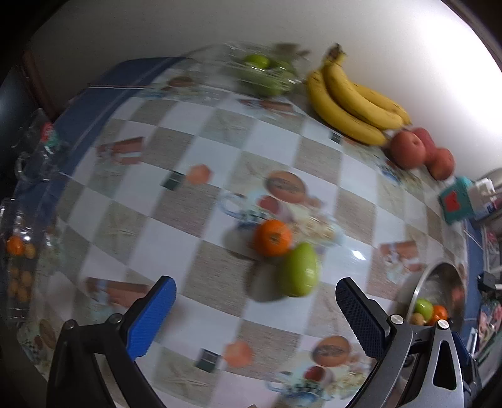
### How wide is the orange at (272, 238), for grasping purposes? Tell me briefly.
Approximately 1.4 inches.

### Tell me how far into the scene the orange at (272, 238) sits, measured from the camera. Tell me briefly.
The camera is 6.9 inches from the orange at (272, 238).

### The green mango at (298, 271), length end to end? Tell me briefly.
Around 2.0 inches, longest side.

